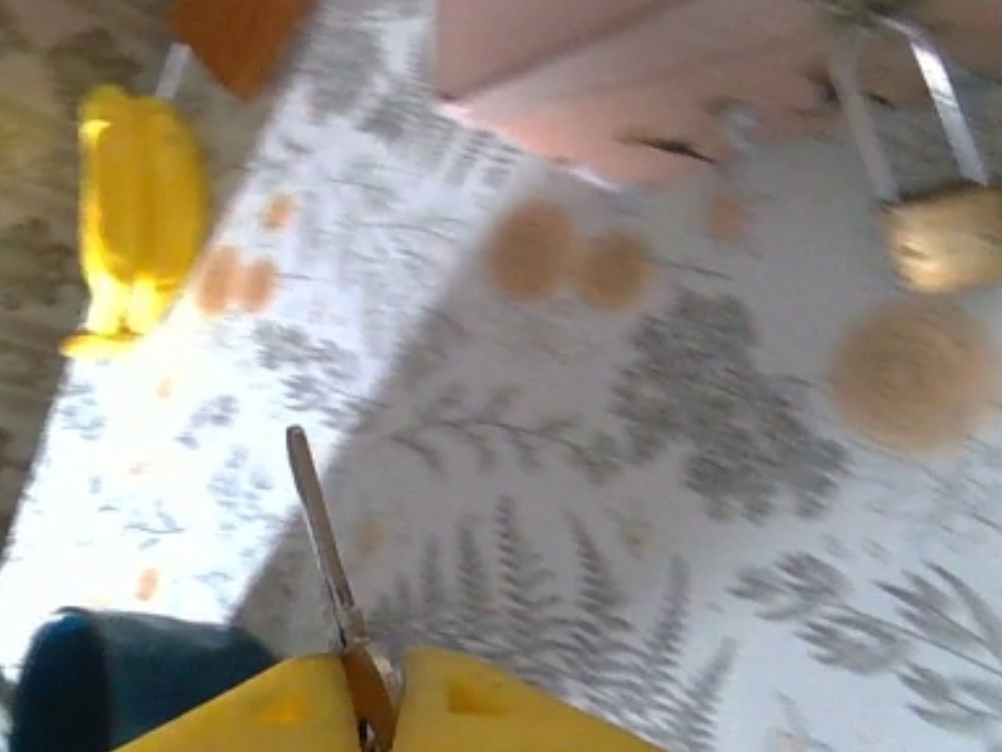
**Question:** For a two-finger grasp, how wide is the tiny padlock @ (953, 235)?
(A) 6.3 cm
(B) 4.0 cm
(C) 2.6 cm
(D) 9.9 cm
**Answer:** C

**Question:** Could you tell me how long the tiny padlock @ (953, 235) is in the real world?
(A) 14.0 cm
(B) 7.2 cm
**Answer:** B

